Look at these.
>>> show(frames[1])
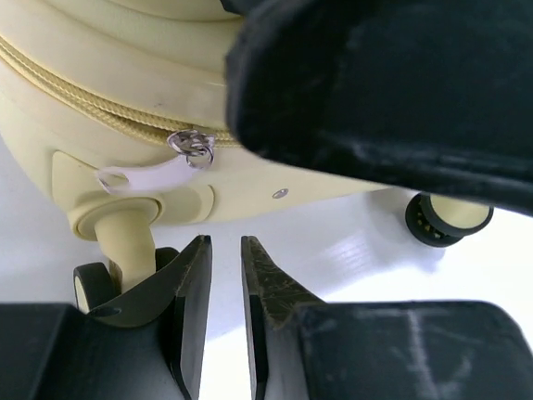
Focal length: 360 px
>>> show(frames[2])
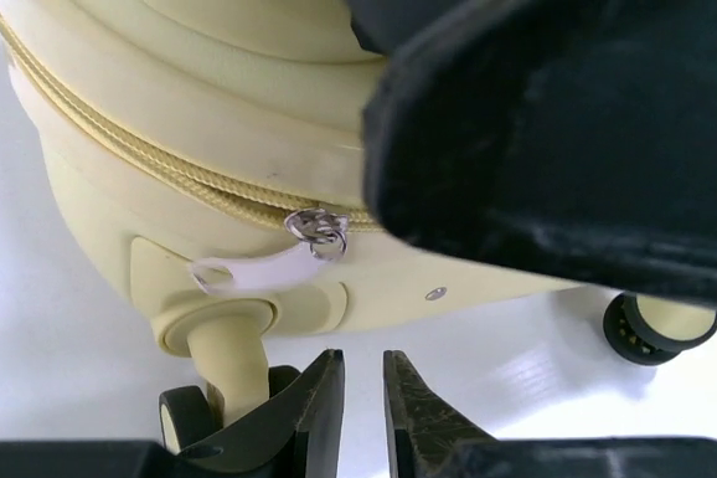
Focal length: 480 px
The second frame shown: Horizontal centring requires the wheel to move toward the left.
